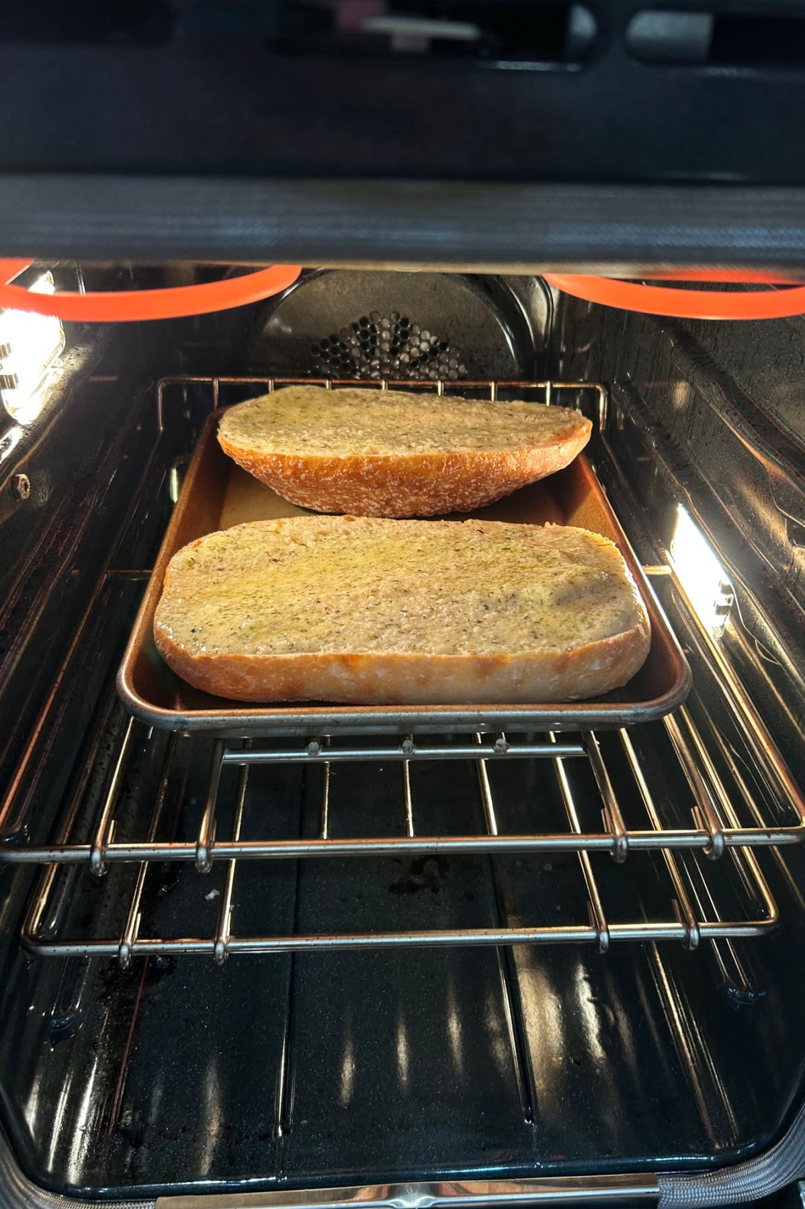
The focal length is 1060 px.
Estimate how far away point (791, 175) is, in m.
0.342
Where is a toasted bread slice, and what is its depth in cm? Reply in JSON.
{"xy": [402, 610], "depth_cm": 65.8}
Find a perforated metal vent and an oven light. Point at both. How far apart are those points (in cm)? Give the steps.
Perforated metal vent: at (387, 350), depth ≈ 87.2 cm
Oven light: at (700, 573), depth ≈ 68.6 cm
Offset in the image plane ≈ 27.8 cm
Depth offset = 87.2 - 68.6 = 18.6 cm
Straight-line distance = √(offset in the image plane² + depth offset²) = √(27.8² + 18.6²) = 33.4 cm
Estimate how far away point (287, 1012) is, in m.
0.630
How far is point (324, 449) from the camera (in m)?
0.781
